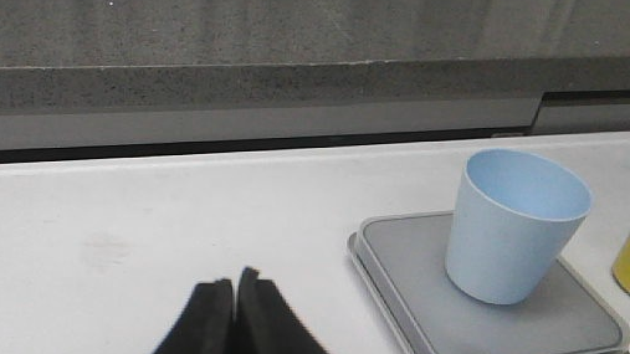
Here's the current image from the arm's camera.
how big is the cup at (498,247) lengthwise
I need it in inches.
4.0 in
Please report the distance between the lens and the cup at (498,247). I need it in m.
0.373 m
